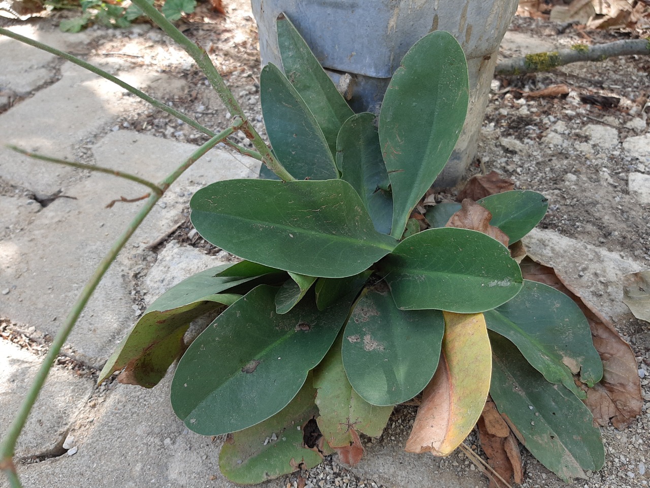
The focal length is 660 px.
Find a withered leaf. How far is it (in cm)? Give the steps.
Pixel: (611, 352)
Edges: (529, 257), (633, 418)
Apparent size = sqrt((633 - 529)**2 + (418 - 257)**2) = 192 px
Actual size ~ 13.4 cm
Distance from the camera = focal length * actual size / apparent size = 660 * 13.4 / 192 = 46.1 cm
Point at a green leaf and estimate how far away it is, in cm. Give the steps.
Pixel: (422, 118)
Edges: (394, 236), (443, 32)
Apparent size = sqrt((443 - 394)**2 + (236 - 32)**2) = 210 px
Actual size ~ 15.4 cm
Distance from the camera = focal length * actual size / apparent size = 660 * 15.4 / 210 = 48.4 cm
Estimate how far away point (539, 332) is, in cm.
46.2
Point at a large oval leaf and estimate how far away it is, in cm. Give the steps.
Pixel: (291, 224)
Edges: (190, 205), (394, 244)
Apparent size = sqrt((394 - 190)**2 + (244 - 205)**2) = 208 px
Actual size ~ 13.5 cm
Distance from the camera = focal length * actual size / apparent size = 660 * 13.5 / 208 = 42.8 cm
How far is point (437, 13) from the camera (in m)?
0.50
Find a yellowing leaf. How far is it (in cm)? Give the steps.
Pixel: (454, 387)
Edges: (432, 453), (478, 314)
Apparent size = sqrt((478 - 432)**2 + (453 - 314)**2) = 146 px
Actual size ~ 9.0 cm
Distance from the camera = focal length * actual size / apparent size = 660 * 9.0 / 146 = 40.7 cm
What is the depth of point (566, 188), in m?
0.64
